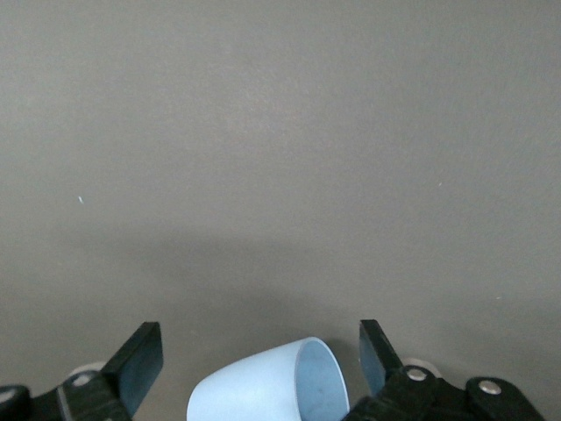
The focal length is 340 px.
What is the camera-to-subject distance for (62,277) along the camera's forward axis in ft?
1.207

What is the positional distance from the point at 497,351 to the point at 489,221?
3.50 inches

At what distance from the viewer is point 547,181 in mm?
216

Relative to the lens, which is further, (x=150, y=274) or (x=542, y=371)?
(x=150, y=274)

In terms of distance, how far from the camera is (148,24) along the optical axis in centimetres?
31.2

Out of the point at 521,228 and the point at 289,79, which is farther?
the point at 289,79

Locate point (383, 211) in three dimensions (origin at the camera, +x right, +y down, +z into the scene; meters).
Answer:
(0.074, -0.002, 0.250)

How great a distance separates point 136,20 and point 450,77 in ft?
0.921

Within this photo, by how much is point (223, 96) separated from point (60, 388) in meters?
0.243

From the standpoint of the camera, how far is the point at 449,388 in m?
0.105

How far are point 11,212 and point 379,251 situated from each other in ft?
1.348

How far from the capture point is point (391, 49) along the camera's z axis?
0.243 metres

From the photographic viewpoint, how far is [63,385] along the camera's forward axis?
0.104 metres

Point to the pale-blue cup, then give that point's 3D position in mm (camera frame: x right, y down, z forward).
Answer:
[273,386], at (-6, 109, 215)

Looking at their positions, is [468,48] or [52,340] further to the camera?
[52,340]

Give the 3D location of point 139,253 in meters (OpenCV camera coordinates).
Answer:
(-0.140, 0.038, 0.330)

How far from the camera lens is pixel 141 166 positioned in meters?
0.323

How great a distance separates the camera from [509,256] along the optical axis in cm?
22.5
